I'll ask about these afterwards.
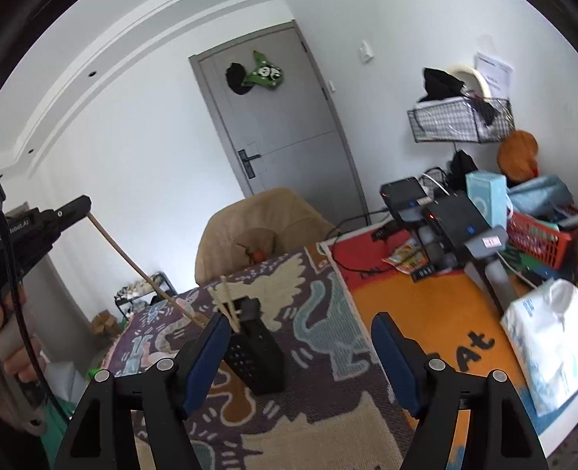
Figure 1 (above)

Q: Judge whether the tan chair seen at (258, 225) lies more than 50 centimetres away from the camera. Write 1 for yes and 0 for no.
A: 1
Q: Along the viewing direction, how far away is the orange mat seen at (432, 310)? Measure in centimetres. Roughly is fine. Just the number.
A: 30
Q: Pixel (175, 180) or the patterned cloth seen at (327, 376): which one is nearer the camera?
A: patterned cloth seen at (327, 376)
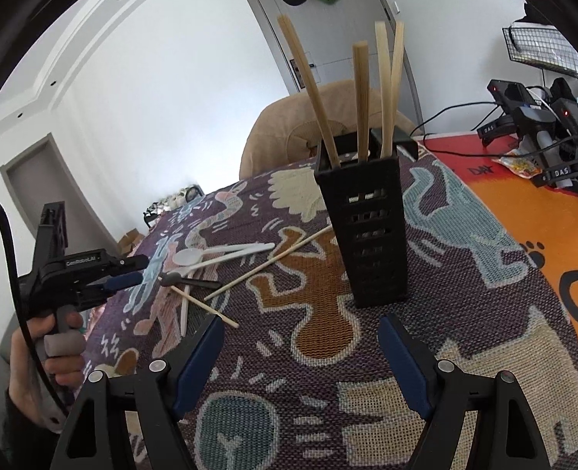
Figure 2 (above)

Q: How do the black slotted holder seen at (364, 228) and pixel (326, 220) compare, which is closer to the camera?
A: black slotted holder seen at (364, 228)
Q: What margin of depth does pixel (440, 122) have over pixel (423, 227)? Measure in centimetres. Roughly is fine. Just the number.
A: 90
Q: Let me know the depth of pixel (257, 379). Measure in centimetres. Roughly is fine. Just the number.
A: 16
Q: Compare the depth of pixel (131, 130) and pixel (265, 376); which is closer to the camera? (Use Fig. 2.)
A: pixel (265, 376)
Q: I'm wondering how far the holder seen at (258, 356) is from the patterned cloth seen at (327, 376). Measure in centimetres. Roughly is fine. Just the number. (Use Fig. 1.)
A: 10
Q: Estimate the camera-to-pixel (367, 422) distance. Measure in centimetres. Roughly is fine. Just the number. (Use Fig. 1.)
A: 19
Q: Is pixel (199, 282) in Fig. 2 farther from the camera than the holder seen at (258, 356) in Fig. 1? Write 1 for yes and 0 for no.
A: 1
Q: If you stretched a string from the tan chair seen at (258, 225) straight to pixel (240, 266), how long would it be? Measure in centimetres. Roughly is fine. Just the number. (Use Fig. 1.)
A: 16
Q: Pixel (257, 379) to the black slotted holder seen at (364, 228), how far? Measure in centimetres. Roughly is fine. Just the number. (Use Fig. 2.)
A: 14
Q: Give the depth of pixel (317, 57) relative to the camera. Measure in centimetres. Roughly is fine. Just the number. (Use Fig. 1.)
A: 139
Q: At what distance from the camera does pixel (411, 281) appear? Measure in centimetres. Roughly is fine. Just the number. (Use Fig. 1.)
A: 38
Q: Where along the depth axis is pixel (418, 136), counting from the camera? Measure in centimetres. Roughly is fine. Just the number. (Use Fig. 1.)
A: 54
